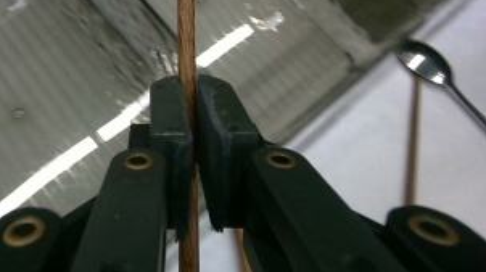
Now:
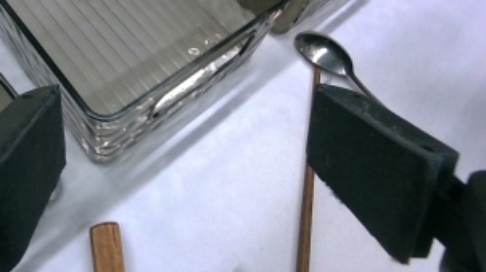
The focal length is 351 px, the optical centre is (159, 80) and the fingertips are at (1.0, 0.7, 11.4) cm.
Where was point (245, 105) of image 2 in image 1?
[352, 113]
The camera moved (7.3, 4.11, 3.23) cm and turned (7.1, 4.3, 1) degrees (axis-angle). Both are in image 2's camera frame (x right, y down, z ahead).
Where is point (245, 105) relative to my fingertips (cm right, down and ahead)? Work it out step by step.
In image 1: (352, 113)
Lens distortion: small
Corrected for the turn = (352, 113) rotated by (-7.1, -4.3, -1) degrees = (323, 152)
Shift in x = 323 − 245 = 78 px
Pixels from centre = 323 − 159 = 164 px
Depth = (focal length × move right − pixels from centre × move ahead) ÷ shift = (351 × 7.3 − 164 × 3.23) ÷ 78 = (2562.3 − 529.72) ÷ 78 = 2032.58 ÷ 78 = 26.1 cm
Right of the camera = (x − centre x) × depth ÷ focal length = (245 − 159) × 26.1 ÷ 351 = 6.4 cm
Down from the camera = (y − centre y) × depth ÷ focal length = (105 − 80) × 26.1 ÷ 351 = 1.9 cm
Offset = (right, down, depth) − fingertips = (6.4, 1.9, 26.1) − (1.0, 0.7, 11.4) = (5.4, 1.2, 14.7) cm
Would closing now pinch that exact spot? no
